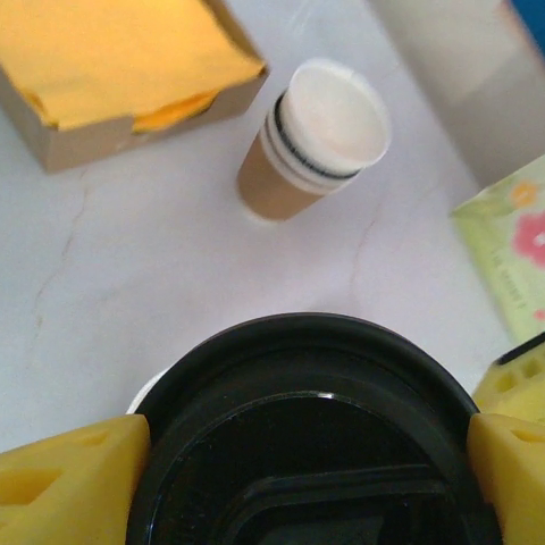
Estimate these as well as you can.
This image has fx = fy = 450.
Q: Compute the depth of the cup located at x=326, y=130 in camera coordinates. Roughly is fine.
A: roughly 32cm
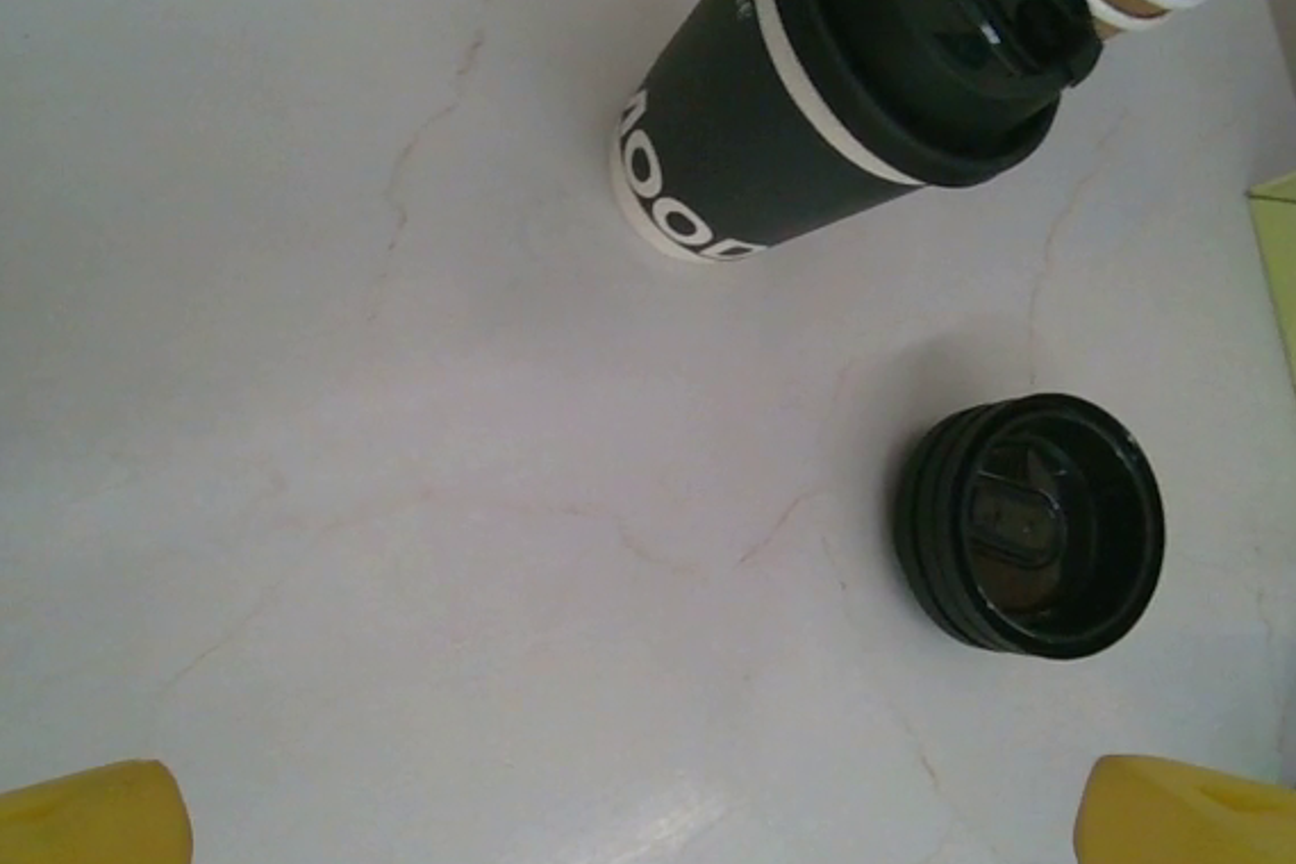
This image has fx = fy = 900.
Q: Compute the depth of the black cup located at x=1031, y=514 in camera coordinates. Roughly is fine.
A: roughly 32cm
